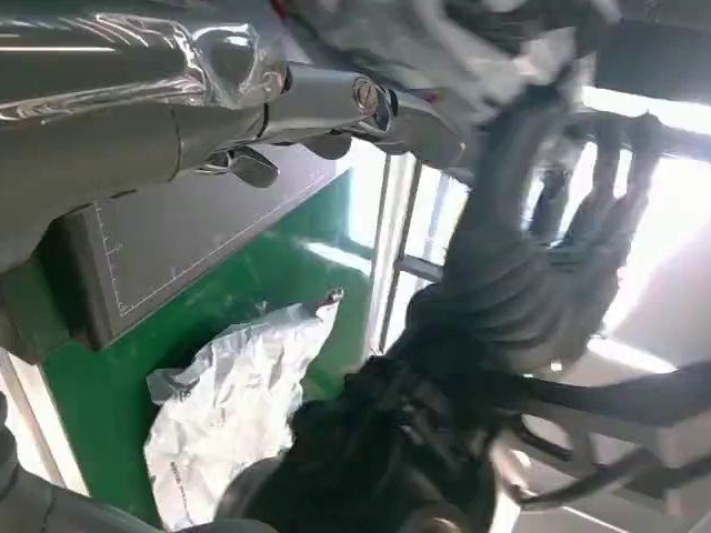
What's the depth to the point at (122,298)? 29.9 centimetres
Depth reading at the point at (128,269)? 29.5 centimetres
Range to the point at (609,51)? 37.5 centimetres
I want to know how far the point at (149,213) is from the camera. 29.7 centimetres
How far away does the point at (218,197) sit from the point where this was shot? 35.8 centimetres
